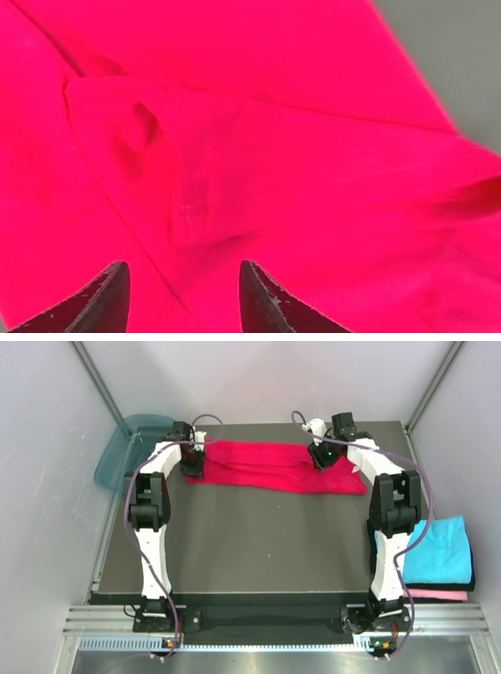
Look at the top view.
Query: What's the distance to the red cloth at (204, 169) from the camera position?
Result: Approximately 19.3 centimetres.
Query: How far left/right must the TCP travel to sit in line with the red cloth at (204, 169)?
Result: Just about 0.9 centimetres to the right.
